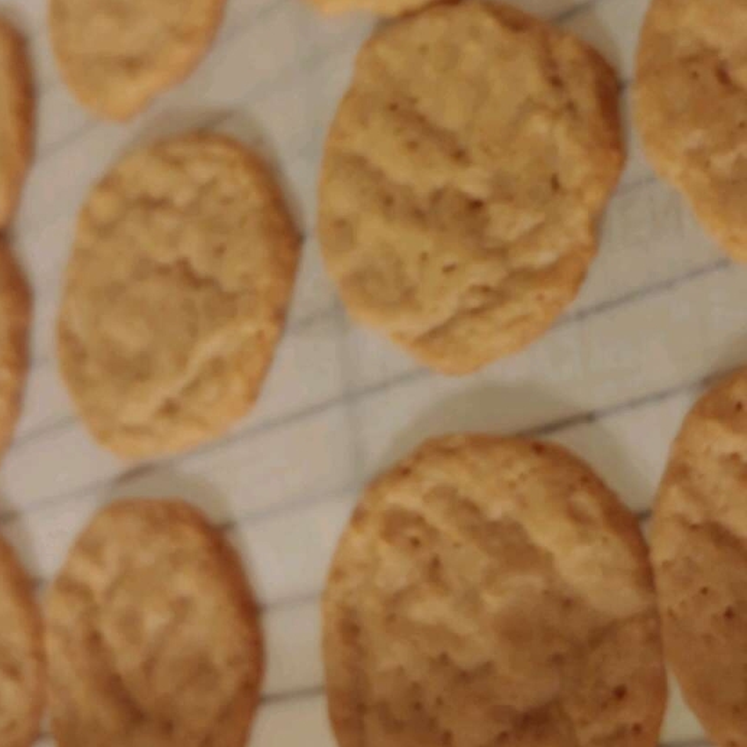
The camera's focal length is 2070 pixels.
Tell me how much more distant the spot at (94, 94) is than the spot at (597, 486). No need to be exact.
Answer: 104mm
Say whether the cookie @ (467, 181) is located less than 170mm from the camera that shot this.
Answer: No
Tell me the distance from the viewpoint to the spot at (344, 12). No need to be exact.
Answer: 440mm
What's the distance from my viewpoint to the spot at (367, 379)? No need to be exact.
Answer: 426mm
